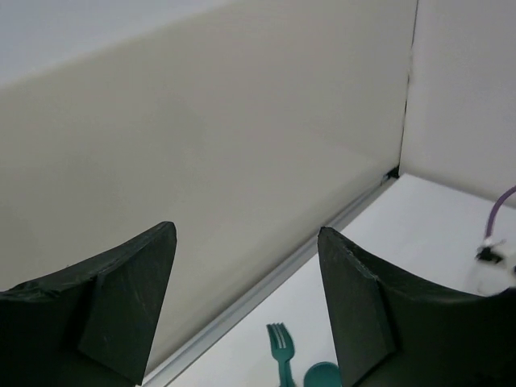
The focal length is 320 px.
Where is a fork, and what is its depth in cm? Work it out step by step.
Pixel: (282, 344)
Edges: (273, 357), (295, 352)
Size in the image = √((295 - 273)² + (357 - 352)²) = 23 px
Real size ≈ 2.4 cm
Distance from the camera = focal length × real size / size in the image = 320 × 2.4 / 23 = 33.4 cm
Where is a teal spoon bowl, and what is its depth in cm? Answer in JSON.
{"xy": [323, 374], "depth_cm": 31.2}
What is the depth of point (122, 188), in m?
0.407
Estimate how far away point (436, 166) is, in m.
0.853
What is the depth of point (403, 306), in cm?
6.2
